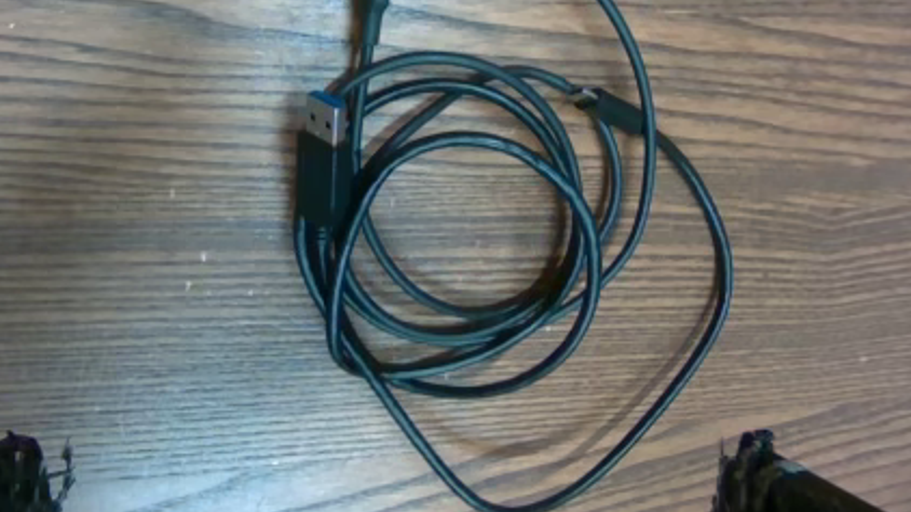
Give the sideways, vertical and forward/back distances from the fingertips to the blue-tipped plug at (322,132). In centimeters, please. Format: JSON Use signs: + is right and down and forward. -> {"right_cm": -2.0, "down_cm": -0.8, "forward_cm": 12.3}
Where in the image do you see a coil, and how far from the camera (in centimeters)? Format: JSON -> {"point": [335, 273], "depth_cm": 22.3}
